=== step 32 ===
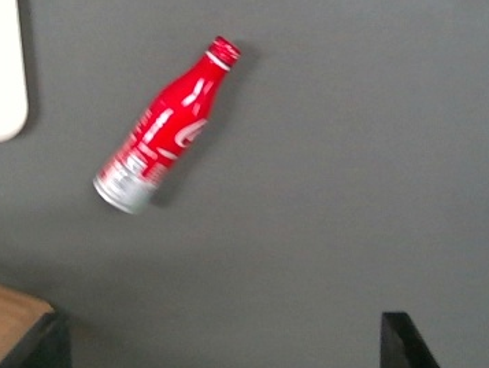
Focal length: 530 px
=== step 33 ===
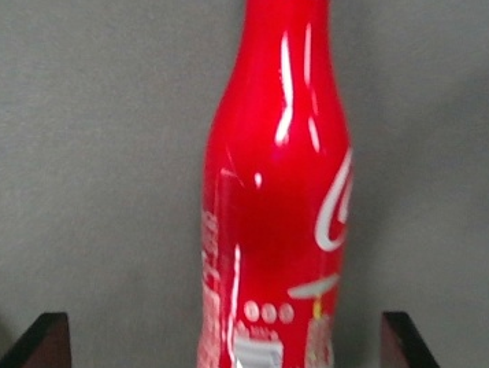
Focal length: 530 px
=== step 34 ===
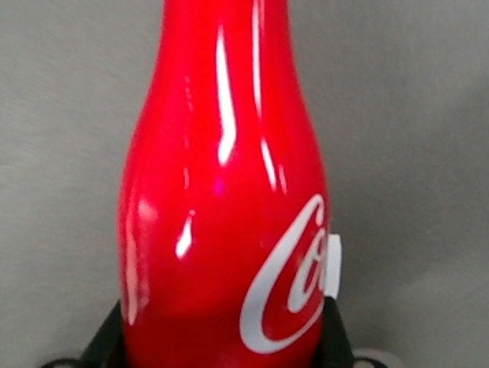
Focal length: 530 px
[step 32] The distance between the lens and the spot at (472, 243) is 54.6cm.
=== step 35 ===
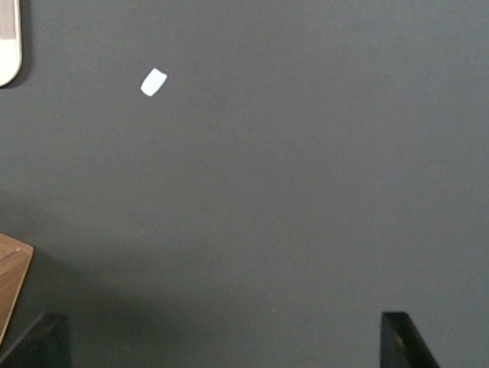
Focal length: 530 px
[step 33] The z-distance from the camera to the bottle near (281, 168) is 15.1cm.
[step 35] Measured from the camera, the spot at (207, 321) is 62.9cm away.
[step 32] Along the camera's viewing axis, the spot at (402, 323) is 13.1cm out.
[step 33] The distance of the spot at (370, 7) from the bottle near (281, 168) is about 7.9cm.
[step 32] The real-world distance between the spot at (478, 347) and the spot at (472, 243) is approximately 11.7cm.
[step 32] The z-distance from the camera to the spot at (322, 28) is 49.6cm.
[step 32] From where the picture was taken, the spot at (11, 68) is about 50.7cm away.
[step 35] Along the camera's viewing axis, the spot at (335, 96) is 57.3cm out.
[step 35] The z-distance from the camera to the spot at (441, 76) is 56.4cm.
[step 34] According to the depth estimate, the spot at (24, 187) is 18.1cm from the camera.
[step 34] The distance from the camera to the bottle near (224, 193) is 9.8cm.
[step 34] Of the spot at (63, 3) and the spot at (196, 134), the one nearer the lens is the spot at (196, 134).
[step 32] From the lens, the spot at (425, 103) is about 51.2cm away.
